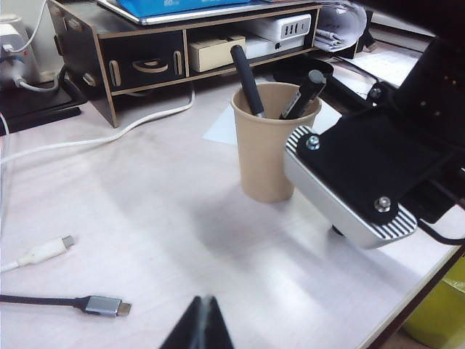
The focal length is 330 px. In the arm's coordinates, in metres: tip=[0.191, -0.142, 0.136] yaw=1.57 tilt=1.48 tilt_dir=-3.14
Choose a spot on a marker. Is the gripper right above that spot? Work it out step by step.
Marker: pixel (314, 83)
Where the gripper would land: below the image
Gap right in the image ≈ 0.059 m
Gap up in the image ≈ 0.169 m
Image right, in the arm's axes = (cos(yaw), sin(yaw)) = (cos(1.57), sin(1.57)) = (0.001, 1.000)
Image up, in the arm's axes = (-sin(yaw), cos(yaw)) = (-1.000, 0.001)
Move = gap right · image right + gap up · image up = 0.059 · (0.001, 1.000) + 0.169 · (-1.000, 0.001) = (-0.169, 0.059) m
Target = tip + move = (0.191, -0.142) + (-0.169, 0.059) = (0.022, -0.083) m
Length of the move = √((-0.169)² + 0.059²) = 0.179 m
Lined up (within 0.02 m)? 0.179 ≥ 0.02, so no
